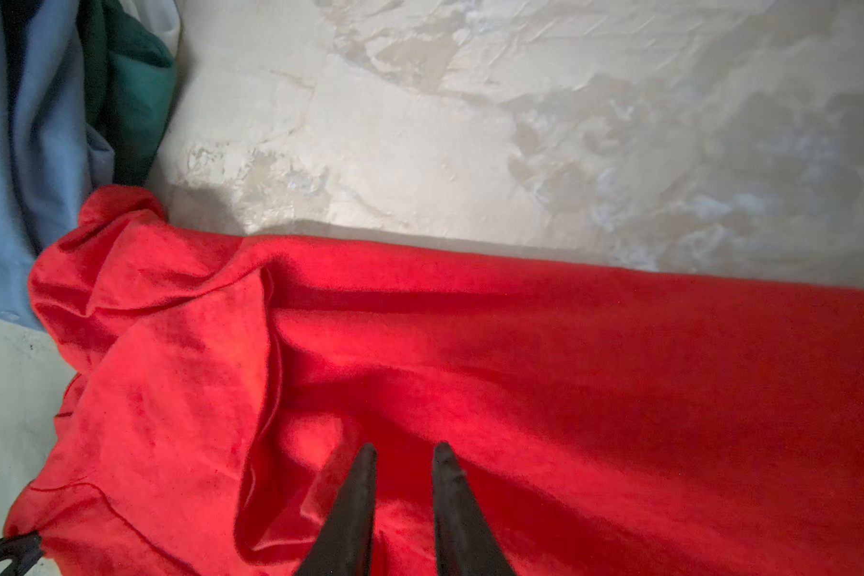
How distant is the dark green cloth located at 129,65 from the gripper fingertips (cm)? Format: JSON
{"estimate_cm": 27.3}

